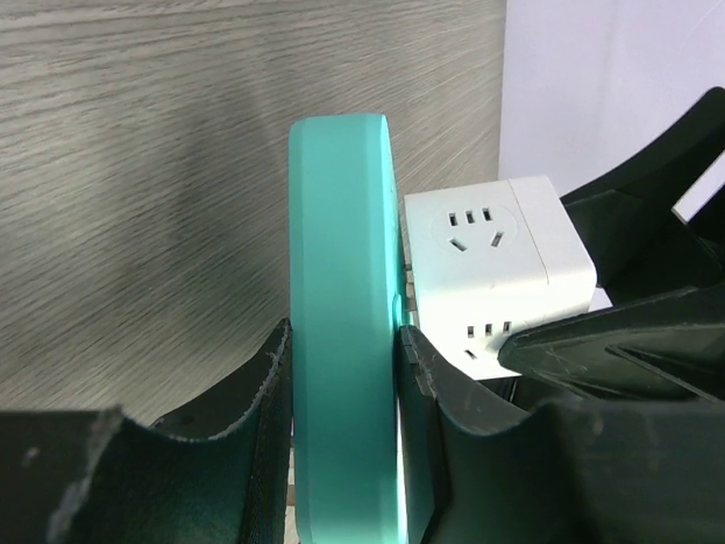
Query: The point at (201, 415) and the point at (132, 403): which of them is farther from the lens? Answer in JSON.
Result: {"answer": "point at (132, 403)"}
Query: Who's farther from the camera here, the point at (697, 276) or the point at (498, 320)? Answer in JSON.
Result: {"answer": "point at (697, 276)"}
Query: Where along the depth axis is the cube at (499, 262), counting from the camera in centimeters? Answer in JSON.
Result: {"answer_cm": 15.5}
